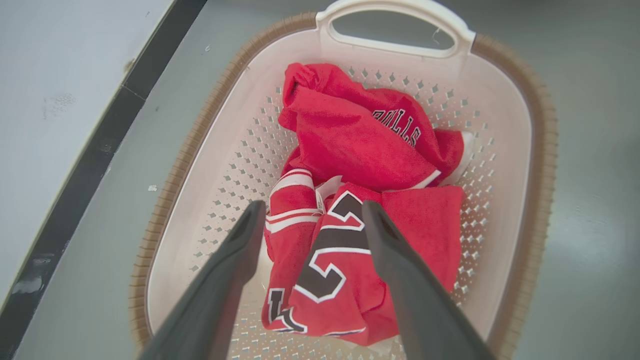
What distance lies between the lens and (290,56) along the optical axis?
0.686ft

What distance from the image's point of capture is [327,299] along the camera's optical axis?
0.159 m

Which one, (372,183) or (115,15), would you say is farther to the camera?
(115,15)

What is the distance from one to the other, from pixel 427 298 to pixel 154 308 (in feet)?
0.724

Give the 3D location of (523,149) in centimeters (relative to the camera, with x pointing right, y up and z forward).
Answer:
(12.2, 1.5, 14.4)

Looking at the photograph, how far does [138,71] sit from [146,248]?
0.376m

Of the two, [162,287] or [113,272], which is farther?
[113,272]

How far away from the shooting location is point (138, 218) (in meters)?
0.402

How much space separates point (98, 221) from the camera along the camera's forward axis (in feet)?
1.381

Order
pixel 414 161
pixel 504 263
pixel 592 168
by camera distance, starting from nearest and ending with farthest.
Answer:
1. pixel 504 263
2. pixel 414 161
3. pixel 592 168

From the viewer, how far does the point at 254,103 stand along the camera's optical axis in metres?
0.234

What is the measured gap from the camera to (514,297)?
12.1cm

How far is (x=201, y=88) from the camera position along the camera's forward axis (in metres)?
0.434

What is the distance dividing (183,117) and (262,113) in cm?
27.1

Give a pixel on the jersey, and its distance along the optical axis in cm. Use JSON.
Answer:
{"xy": [345, 280], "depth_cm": 16.1}

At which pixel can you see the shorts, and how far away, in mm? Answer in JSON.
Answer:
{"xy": [360, 140], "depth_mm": 196}

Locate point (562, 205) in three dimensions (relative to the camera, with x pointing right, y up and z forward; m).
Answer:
(0.261, -0.033, 0.253)

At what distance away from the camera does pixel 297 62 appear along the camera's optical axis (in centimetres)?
21.1

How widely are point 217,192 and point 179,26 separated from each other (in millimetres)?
390
